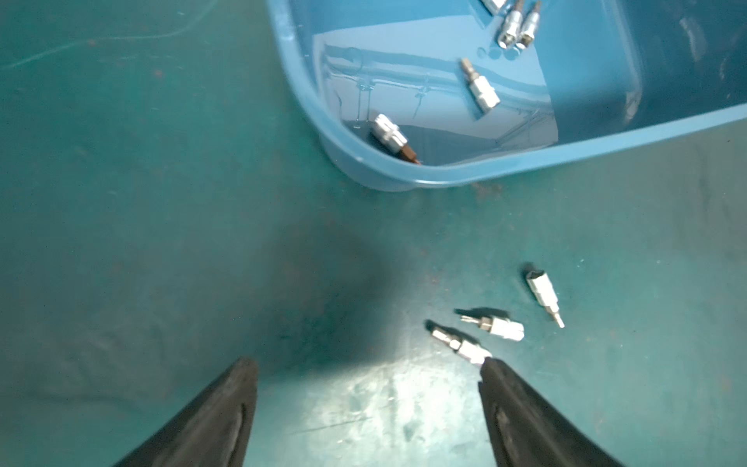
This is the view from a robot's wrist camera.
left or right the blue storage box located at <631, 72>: Right.
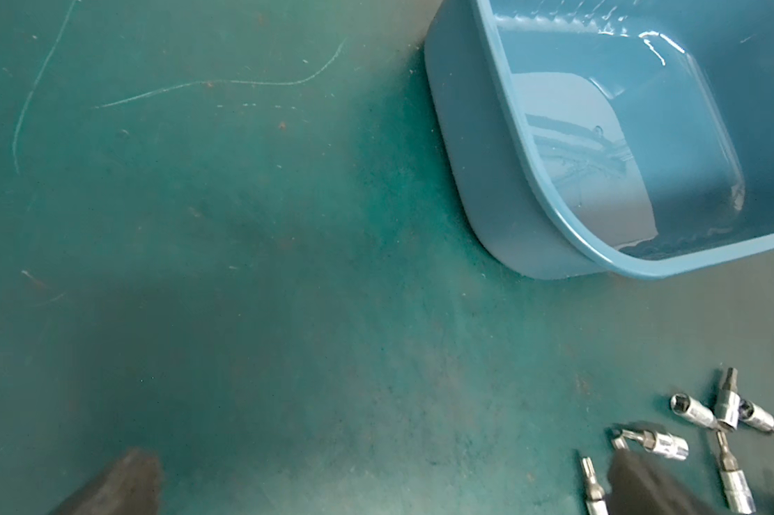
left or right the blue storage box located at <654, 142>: Right.
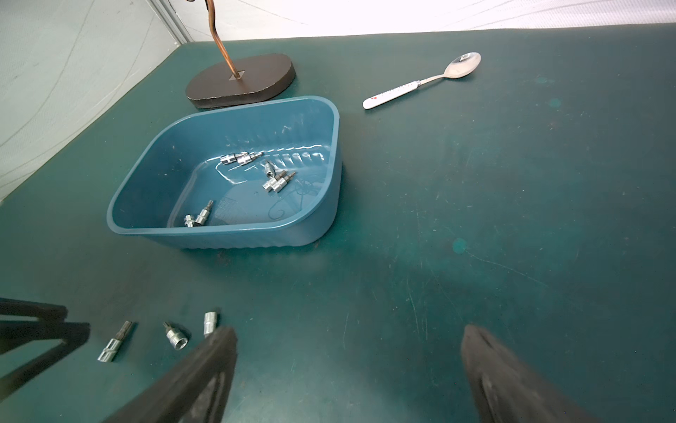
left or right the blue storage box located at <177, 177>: Left.
